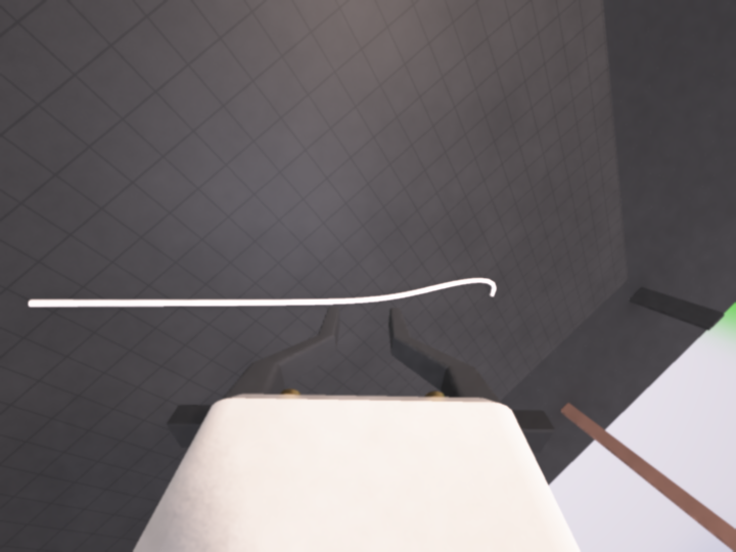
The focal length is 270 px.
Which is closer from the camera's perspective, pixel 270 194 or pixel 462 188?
pixel 270 194

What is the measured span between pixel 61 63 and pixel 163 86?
3.9 cm

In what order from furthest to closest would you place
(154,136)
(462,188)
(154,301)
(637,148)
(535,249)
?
(637,148) → (535,249) → (462,188) → (154,301) → (154,136)

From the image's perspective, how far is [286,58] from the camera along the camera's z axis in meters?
0.16

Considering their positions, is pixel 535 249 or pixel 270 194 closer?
pixel 270 194

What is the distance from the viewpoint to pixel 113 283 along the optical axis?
167mm

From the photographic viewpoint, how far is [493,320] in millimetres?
320

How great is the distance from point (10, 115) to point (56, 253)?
6.8 centimetres

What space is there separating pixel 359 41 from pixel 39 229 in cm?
21.3

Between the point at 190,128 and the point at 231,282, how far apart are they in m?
0.10

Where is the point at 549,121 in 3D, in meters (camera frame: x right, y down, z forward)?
(0.166, -0.142, 0.246)

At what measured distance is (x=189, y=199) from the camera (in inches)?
6.52

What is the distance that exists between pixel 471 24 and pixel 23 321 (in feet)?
1.13

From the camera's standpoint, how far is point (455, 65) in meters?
0.20

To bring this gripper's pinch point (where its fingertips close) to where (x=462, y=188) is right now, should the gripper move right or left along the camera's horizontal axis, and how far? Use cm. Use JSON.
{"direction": "right", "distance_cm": 8.5}

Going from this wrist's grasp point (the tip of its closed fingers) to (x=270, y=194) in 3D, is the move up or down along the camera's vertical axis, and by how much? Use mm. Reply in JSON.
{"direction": "up", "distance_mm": 73}

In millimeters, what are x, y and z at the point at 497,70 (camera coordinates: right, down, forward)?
(101, -161, 209)

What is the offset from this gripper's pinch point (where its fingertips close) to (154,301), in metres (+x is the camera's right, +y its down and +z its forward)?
(-0.139, -0.001, 0.061)

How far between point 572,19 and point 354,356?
0.34 m

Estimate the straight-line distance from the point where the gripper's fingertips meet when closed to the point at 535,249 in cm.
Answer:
27.1

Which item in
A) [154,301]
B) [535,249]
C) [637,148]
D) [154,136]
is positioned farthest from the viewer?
[637,148]

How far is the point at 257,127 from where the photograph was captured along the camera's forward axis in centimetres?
16.5

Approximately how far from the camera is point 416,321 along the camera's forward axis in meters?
0.27

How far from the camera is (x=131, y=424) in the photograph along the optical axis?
0.20 meters

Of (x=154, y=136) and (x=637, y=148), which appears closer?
(x=154, y=136)

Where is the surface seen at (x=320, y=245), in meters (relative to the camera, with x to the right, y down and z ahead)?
(-0.037, -0.023, 0.207)

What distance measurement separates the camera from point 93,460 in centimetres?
20.2
